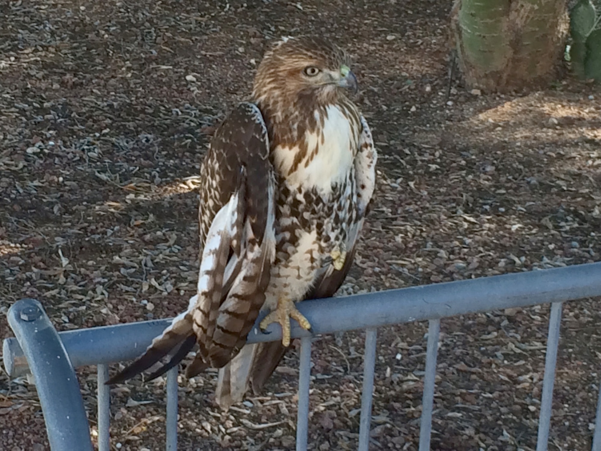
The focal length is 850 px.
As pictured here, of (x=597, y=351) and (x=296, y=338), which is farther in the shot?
(x=597, y=351)

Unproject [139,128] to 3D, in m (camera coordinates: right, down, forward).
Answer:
(-1.19, -0.72, 6.31)

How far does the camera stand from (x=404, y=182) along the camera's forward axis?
5887 millimetres

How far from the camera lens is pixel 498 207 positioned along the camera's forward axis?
562cm

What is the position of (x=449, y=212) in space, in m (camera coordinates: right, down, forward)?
(0.97, -0.09, 5.58)

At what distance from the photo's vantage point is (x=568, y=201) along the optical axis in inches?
225

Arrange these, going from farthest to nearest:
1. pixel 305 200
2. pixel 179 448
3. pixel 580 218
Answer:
pixel 580 218, pixel 179 448, pixel 305 200

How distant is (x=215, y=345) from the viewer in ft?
7.39

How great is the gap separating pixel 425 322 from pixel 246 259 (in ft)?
7.43

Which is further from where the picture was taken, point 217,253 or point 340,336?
point 340,336

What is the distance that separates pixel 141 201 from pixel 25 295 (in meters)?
1.14

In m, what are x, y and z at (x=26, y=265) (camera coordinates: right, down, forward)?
(-1.55, 0.23, 4.83)

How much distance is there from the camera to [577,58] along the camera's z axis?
7.07 metres

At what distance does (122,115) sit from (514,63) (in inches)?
122

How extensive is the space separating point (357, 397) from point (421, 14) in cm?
512

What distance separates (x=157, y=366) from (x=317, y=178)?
1.37m

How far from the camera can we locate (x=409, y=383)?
13.7ft

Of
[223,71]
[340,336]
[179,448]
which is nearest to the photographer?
[179,448]

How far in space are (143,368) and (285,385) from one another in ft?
7.68

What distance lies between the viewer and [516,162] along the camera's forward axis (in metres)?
6.13

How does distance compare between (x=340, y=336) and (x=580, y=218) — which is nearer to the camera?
(x=340, y=336)

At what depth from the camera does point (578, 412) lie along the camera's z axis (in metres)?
4.03

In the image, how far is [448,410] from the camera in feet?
13.1
